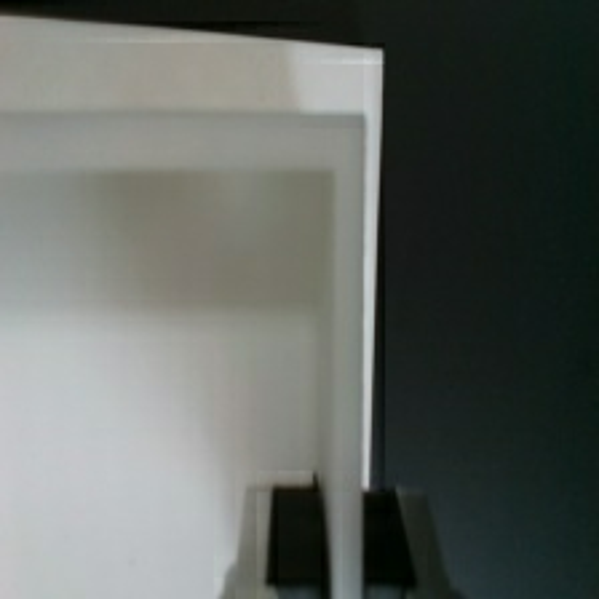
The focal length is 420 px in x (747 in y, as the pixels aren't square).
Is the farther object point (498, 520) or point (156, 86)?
point (498, 520)

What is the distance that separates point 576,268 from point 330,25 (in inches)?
4.68

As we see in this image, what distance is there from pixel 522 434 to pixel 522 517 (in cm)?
2.2

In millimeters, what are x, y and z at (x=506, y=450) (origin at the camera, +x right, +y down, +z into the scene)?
(89, 38, 186)

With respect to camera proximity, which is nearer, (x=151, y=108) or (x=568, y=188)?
(x=151, y=108)

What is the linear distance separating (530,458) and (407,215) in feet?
0.271

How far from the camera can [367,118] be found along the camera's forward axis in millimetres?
144

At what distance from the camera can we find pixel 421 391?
0.183 meters

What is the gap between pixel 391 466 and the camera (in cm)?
18.5

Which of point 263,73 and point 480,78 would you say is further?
point 480,78

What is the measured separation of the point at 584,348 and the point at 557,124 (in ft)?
0.183

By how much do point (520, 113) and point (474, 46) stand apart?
0.025 meters

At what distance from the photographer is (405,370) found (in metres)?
0.181

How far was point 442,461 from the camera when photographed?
0.608ft

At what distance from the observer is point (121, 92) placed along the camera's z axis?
0.143m

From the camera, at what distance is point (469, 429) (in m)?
0.185

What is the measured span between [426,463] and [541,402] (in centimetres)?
5.2

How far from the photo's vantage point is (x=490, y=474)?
0.187m

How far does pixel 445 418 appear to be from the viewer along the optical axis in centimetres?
18.4

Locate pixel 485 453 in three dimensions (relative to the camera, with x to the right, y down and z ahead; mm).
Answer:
(80, 39, 186)

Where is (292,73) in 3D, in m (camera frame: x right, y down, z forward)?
(-0.004, -0.042, 0.143)
